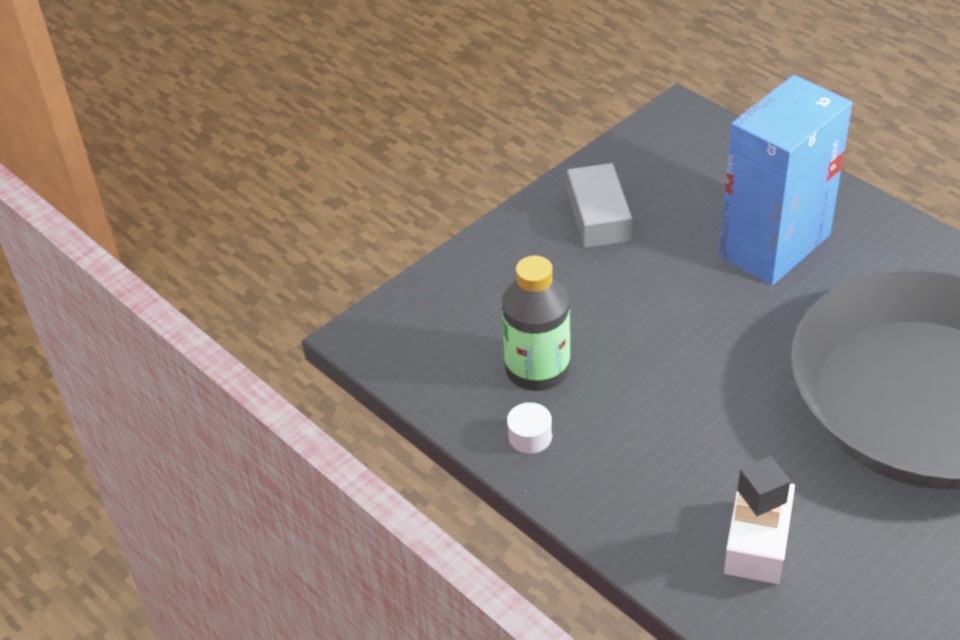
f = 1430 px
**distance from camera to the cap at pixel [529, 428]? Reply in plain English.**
Close to 122 cm.

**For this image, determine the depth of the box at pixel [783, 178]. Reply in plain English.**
It's about 126 cm away.

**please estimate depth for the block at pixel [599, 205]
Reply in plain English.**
About 140 cm.

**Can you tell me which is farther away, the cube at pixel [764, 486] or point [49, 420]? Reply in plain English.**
Point [49, 420] lies farther out.

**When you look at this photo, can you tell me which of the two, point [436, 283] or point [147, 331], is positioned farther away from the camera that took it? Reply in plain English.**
It's point [436, 283].

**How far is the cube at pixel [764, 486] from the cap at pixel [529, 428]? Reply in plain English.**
Close to 22 cm.

